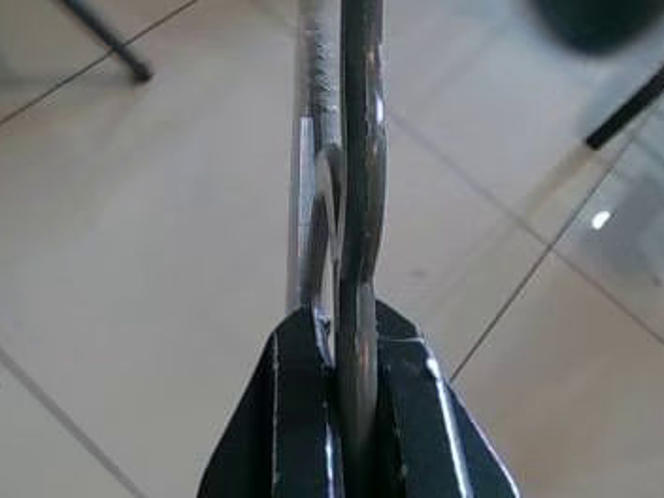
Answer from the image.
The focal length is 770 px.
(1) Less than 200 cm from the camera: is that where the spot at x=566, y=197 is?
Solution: yes
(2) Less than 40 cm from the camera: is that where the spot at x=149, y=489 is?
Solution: no
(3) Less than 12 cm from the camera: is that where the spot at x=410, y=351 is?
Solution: yes
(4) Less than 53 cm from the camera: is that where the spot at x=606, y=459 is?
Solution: no
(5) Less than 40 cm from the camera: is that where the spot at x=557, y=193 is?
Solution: no
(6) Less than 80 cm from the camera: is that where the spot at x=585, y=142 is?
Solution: no
